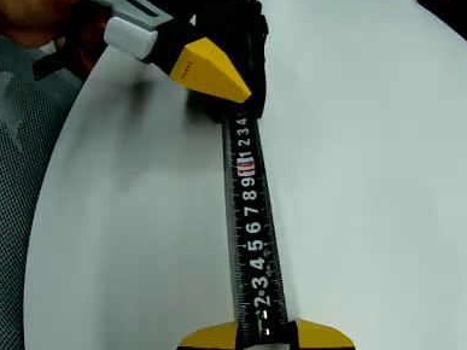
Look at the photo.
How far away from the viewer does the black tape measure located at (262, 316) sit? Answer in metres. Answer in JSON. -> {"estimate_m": 0.107}
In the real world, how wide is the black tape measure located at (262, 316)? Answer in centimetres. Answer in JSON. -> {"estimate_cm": 2.1}
